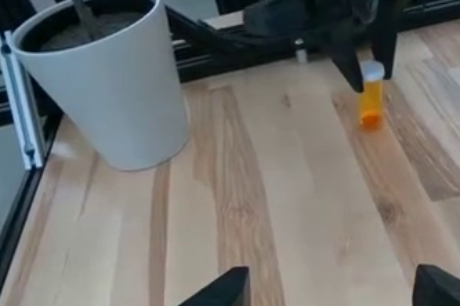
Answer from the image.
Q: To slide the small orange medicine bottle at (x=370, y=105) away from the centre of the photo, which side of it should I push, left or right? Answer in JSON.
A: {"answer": "left"}
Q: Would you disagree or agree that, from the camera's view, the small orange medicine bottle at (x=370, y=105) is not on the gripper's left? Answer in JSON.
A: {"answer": "agree"}
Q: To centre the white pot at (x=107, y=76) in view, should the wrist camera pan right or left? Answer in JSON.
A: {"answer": "left"}
